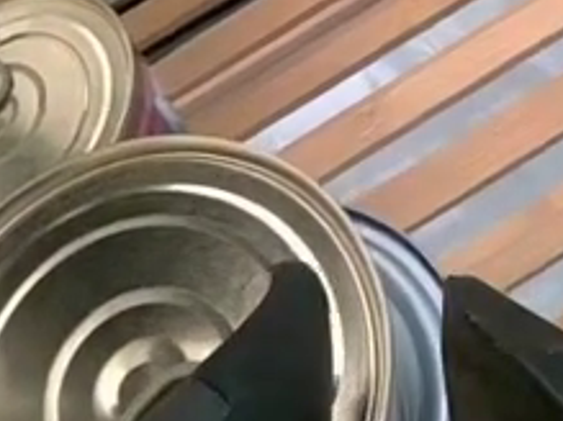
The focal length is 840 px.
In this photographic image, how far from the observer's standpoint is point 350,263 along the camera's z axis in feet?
0.448

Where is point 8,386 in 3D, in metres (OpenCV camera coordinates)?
(-0.049, 0.031, 0.153)

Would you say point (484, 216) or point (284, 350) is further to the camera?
point (484, 216)

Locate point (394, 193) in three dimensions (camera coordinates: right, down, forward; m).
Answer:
(0.030, -0.005, 0.217)

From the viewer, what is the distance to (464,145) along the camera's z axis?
21.7 cm

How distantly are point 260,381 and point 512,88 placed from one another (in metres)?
0.175

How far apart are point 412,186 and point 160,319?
87mm

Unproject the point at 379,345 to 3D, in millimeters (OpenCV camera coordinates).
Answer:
(15, 21, 129)

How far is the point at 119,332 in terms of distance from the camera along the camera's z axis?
15.7 centimetres

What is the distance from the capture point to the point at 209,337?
0.504 ft

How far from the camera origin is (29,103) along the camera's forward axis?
21.1cm

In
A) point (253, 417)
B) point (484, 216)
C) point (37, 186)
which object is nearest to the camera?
point (253, 417)

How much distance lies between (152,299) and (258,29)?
12.2 centimetres

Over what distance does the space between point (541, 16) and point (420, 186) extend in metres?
0.061

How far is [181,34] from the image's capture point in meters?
0.273

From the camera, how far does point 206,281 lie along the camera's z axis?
153 mm

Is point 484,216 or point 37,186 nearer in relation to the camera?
point 37,186

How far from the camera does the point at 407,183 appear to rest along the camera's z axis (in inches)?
8.55

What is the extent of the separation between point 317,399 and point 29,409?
8.3 cm

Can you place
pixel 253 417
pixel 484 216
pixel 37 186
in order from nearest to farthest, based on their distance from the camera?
pixel 253 417 → pixel 37 186 → pixel 484 216

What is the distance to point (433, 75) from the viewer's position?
229mm

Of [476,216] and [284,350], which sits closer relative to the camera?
[284,350]

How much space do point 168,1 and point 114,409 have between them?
15.7 centimetres
